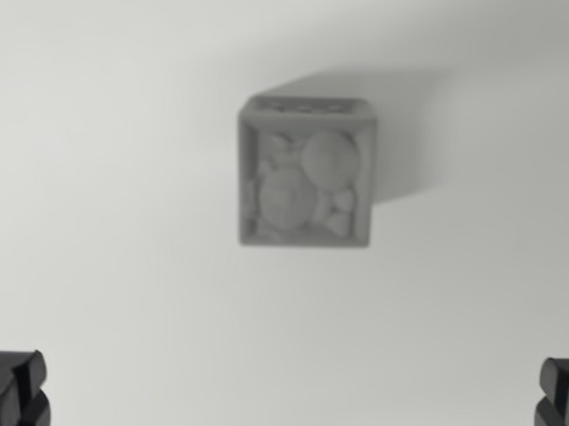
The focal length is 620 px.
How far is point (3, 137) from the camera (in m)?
0.290
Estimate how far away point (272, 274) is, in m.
0.310
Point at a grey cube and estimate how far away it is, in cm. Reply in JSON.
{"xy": [305, 147], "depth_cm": 24.1}
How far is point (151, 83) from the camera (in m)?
0.282
